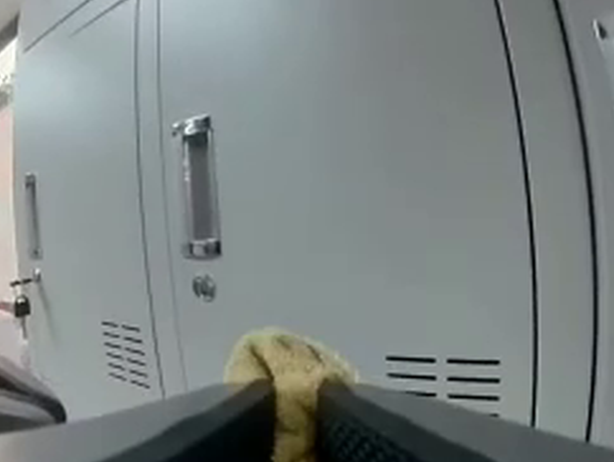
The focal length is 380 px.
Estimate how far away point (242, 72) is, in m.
0.270
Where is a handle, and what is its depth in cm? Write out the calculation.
Position in the image: (199, 206)
Edge pixels: (192, 118), (202, 257)
Size in pixels = √((202 − 192)² + (257 − 118)²) = 139 px
Physical size ≈ 11.0 cm
Depth = focal length × physical size ÷ size in pixels = 380 × 11.0 ÷ 139 = 30.1 cm
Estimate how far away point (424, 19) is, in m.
0.208
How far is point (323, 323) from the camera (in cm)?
24.3
